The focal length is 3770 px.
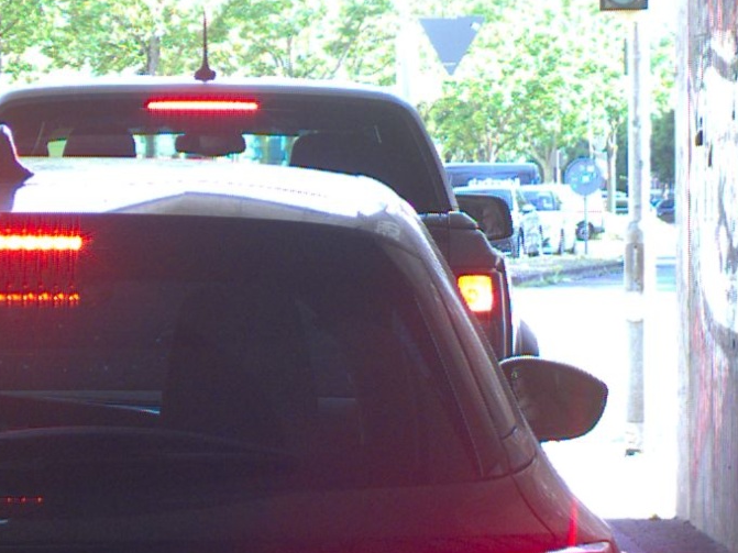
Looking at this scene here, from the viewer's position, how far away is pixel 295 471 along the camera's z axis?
15.0ft

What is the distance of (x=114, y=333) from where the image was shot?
4.72 meters

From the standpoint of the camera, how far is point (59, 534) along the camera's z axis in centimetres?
452

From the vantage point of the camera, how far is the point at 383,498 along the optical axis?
4.44m
